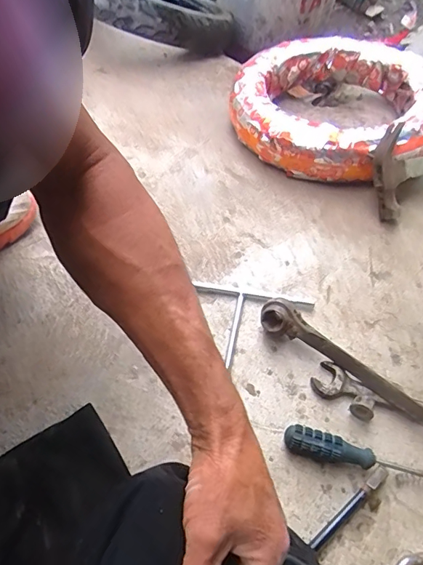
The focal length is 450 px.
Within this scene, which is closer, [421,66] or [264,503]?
[264,503]

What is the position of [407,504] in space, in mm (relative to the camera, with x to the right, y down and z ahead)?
(208, 236, 460)

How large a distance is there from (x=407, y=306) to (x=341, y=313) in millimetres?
94

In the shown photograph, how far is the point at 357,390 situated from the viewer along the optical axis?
0.508 m

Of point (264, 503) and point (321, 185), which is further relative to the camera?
point (321, 185)

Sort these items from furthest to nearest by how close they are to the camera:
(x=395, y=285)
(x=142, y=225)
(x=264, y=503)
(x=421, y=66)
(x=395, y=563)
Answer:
(x=421, y=66), (x=395, y=285), (x=395, y=563), (x=142, y=225), (x=264, y=503)

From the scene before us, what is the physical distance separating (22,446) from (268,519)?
0.287 metres

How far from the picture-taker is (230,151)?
748 mm

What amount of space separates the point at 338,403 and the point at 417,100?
526mm

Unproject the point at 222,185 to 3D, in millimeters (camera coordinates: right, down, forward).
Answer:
(17, -150, 698)

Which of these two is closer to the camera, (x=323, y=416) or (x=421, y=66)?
(x=323, y=416)

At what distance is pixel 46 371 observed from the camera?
0.523 m

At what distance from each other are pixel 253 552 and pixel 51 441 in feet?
0.854

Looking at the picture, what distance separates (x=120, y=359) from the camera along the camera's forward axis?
530 millimetres

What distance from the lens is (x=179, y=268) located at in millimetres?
346

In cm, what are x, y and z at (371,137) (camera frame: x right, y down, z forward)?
(23.2, -20.9, 64.7)

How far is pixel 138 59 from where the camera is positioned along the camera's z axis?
36.51 inches

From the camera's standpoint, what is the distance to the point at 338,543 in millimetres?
437

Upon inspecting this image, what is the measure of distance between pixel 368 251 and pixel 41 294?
445 mm

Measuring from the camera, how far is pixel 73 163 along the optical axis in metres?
0.337

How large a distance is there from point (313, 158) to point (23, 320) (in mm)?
458

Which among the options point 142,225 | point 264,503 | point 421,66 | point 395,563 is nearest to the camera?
point 264,503

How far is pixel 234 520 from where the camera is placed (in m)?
0.287
